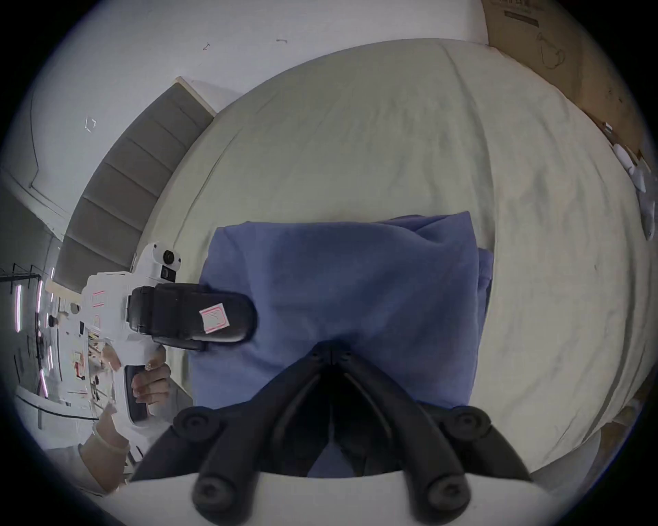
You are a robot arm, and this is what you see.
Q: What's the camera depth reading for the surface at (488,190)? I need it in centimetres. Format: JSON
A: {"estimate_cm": 12.4}
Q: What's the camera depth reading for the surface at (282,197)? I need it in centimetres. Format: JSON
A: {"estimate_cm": 21.3}
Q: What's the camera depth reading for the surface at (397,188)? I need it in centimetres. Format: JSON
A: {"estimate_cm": 15.9}
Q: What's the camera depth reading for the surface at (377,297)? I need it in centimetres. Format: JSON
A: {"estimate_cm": 11.4}
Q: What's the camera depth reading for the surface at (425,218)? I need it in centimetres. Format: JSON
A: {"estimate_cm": 13.3}
